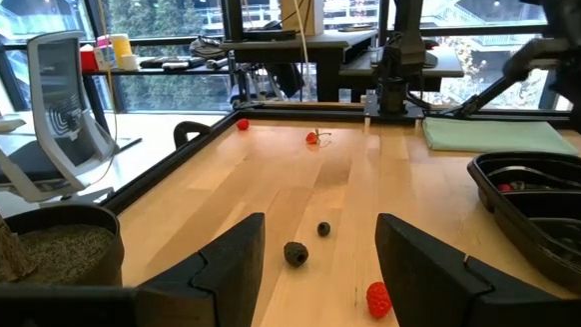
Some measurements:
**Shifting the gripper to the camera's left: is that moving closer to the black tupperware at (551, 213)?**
no

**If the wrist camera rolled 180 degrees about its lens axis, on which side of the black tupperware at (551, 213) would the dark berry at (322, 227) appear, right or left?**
right

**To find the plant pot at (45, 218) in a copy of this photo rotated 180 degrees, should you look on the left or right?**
right

